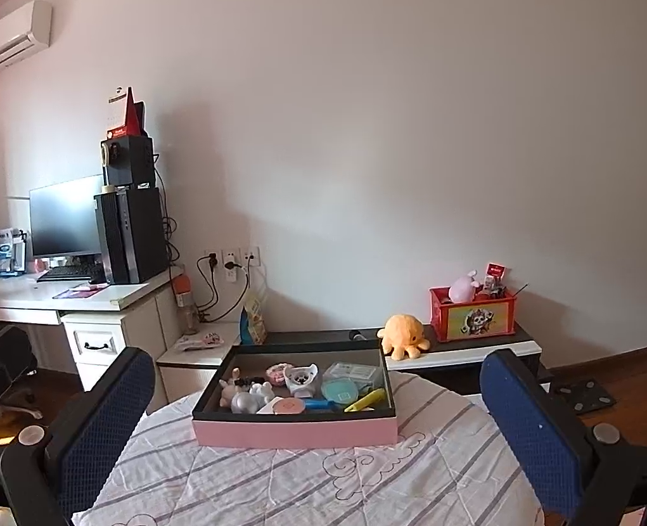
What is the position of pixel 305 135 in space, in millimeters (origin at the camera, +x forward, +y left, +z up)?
(1579, 73, 531)

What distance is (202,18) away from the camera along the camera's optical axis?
59.26 inches

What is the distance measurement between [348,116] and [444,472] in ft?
4.698

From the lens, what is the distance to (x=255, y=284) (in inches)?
67.06

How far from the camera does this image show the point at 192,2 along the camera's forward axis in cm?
149.2

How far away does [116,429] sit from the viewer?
0.084m

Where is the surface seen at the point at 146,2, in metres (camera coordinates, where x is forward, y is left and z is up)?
(1.501, 0.896, 1.304)

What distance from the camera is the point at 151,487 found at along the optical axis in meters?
0.404

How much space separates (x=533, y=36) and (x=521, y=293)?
1206mm

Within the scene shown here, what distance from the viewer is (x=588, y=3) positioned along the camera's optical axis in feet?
4.336

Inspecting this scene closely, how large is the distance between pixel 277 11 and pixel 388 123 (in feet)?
2.387

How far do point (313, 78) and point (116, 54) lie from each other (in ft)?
3.404

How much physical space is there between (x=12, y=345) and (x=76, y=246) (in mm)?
1829

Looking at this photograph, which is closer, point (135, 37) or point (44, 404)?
point (135, 37)

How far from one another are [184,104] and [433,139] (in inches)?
43.80

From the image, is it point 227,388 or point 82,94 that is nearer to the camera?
point 227,388

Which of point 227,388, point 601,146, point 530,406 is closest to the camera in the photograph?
point 530,406

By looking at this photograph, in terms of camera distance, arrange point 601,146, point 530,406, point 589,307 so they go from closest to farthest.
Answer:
point 530,406 < point 601,146 < point 589,307

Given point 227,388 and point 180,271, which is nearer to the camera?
point 227,388

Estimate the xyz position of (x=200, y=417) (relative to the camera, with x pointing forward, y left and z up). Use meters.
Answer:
(0.496, 0.169, -0.217)

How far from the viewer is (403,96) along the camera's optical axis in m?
1.517

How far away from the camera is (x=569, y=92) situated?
143.6cm

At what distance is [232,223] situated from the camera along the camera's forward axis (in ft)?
5.481
